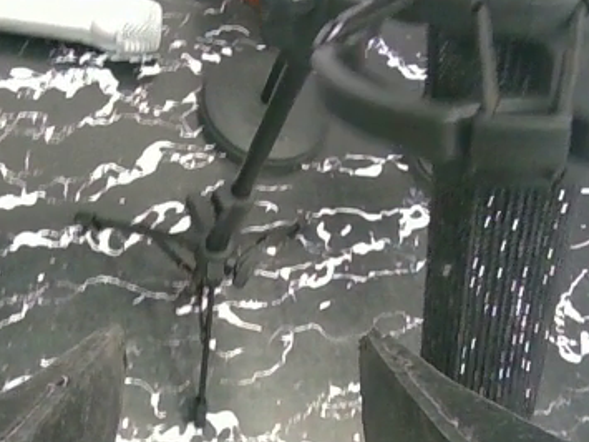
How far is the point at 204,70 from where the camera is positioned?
1.881ft

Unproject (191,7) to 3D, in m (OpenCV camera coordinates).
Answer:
(-0.094, -0.194, 0.598)

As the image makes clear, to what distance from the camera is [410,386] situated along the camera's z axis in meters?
0.107

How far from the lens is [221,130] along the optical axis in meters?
0.532

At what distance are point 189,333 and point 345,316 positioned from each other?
12.4cm

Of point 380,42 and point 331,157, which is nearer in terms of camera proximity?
point 331,157

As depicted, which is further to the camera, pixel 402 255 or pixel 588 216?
pixel 588 216

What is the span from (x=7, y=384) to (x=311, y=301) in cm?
23.0

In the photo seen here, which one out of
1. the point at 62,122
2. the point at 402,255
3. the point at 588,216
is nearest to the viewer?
the point at 62,122

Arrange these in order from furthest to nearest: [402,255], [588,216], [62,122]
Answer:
[588,216], [402,255], [62,122]

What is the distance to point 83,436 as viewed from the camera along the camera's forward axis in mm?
109

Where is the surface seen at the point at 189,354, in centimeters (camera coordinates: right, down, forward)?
(-7.6, 9.7, 46.5)

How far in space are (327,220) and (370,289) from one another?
68 mm

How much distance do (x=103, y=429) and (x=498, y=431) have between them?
0.248ft

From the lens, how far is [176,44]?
577mm

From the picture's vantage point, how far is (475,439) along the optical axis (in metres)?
0.085

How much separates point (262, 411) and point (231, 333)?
0.201ft

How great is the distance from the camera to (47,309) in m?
0.449

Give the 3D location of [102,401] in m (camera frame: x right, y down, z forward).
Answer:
(-0.037, 0.035, 0.123)

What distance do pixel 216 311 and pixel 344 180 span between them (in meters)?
0.165

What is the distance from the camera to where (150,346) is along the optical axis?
459 mm

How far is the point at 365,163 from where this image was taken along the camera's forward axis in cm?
58.0
